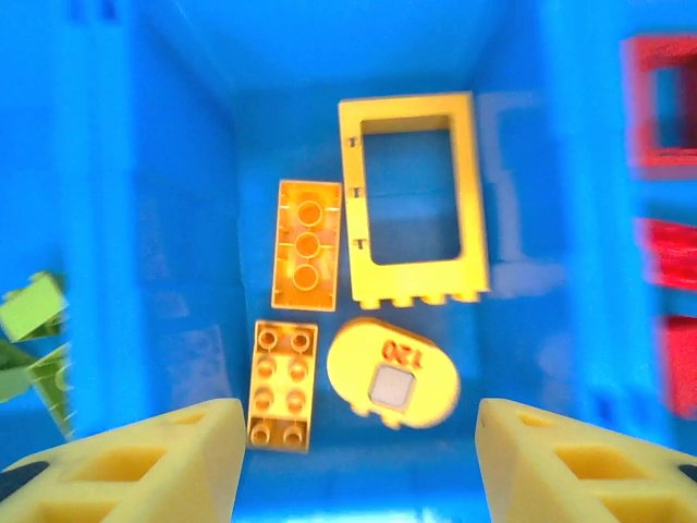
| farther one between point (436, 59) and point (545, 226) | point (436, 59) |
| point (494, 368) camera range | 0.21m |
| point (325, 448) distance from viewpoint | 0.23m |
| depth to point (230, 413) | 0.08m |
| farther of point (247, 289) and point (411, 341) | point (247, 289) |
